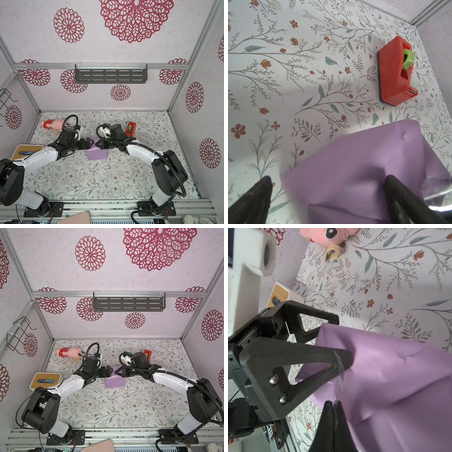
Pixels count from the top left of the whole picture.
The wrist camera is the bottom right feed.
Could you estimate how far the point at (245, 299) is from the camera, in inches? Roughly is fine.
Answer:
approx. 4in
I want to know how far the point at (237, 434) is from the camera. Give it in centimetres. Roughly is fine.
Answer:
approx. 31cm
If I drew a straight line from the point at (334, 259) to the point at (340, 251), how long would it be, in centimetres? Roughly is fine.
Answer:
approx. 3cm
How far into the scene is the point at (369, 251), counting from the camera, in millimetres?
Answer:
approx. 286mm
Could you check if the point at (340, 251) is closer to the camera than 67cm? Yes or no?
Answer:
yes
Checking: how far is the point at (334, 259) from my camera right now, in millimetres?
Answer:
approx. 365mm
